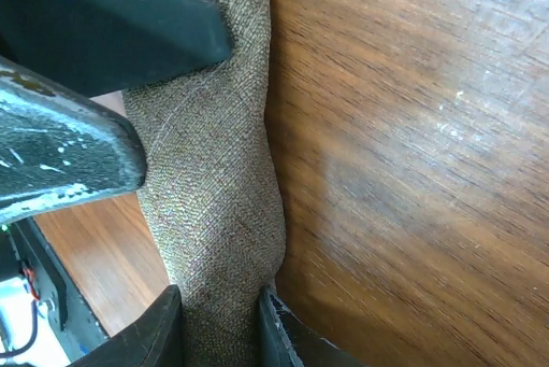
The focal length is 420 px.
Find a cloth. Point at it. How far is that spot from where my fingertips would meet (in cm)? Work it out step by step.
Where the fingertips would meet: pixel (222, 294), depth ≈ 14.9 cm
Cloth: pixel (210, 196), depth ≈ 11.5 cm
Forward = object depth − fingertip depth = 11.5 − 14.9 = -3.4 cm
Right of the fingertips ≈ -0.3 cm
Down from the fingertips ≈ -3.1 cm
Distance = √(forward² + right² + down²) = √((-3.4)² + (-0.3)² + (-3.1)²) = 4.6 cm
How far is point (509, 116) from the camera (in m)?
0.078
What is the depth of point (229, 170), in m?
0.113
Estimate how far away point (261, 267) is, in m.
0.123
